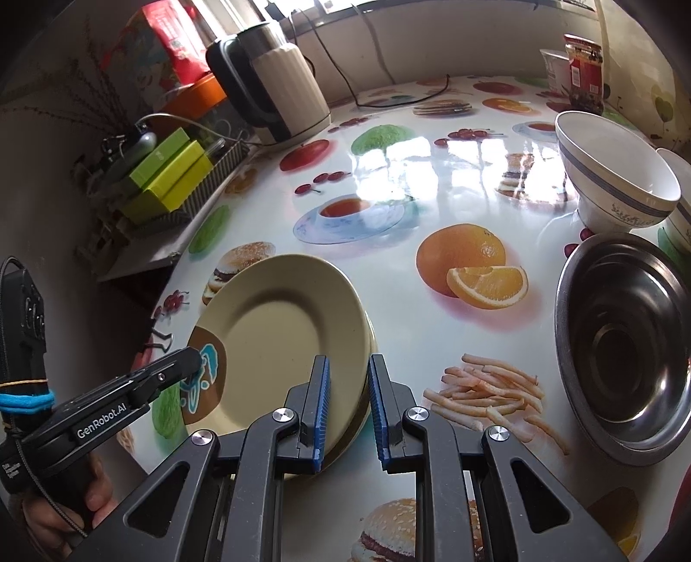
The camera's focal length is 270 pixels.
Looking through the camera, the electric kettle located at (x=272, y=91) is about 319 mm away.
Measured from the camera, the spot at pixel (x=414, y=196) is 221 mm away.
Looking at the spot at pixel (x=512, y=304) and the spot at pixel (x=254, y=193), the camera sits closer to the spot at pixel (x=512, y=304).
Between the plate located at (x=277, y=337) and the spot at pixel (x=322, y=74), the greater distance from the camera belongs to the spot at pixel (x=322, y=74).
